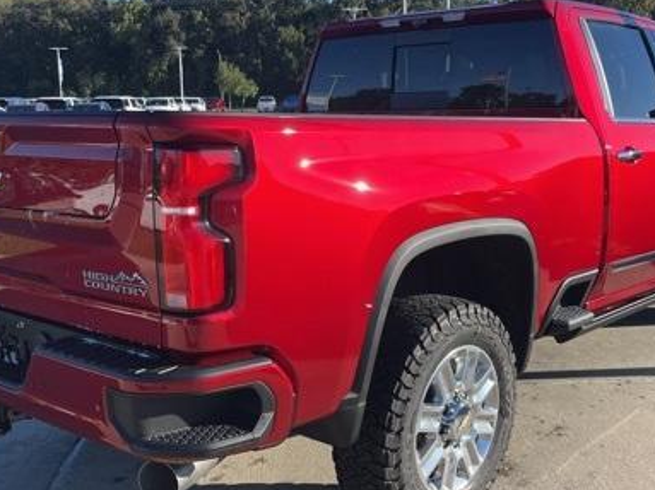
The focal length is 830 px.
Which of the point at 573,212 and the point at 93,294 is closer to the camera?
the point at 93,294

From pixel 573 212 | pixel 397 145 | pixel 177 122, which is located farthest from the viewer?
pixel 573 212

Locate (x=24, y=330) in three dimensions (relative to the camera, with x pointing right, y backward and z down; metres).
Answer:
(-1.03, -2.88, 0.29)

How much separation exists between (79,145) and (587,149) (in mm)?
2214

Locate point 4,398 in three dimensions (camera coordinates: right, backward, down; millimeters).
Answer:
(-1086, -2842, 518)

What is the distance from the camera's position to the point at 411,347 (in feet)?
9.40

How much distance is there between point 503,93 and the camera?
408 cm

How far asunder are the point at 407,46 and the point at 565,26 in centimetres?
89

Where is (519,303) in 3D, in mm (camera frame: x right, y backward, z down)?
(813, -3496, 246)

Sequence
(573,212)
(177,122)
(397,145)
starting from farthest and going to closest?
(573,212)
(397,145)
(177,122)

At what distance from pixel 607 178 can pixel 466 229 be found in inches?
44.9

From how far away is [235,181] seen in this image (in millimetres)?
2300

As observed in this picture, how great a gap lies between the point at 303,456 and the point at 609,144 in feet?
6.69

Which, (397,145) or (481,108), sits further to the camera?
(481,108)

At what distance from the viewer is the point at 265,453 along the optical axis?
155 inches

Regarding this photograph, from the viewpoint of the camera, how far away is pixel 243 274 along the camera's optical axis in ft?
7.60

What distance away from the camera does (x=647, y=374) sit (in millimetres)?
4865

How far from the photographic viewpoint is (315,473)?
374 cm

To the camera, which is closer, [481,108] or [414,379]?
[414,379]

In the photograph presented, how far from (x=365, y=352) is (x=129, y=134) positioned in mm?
1016

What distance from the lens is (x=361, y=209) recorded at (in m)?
2.58

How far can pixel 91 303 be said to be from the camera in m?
2.57

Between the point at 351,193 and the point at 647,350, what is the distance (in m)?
3.53
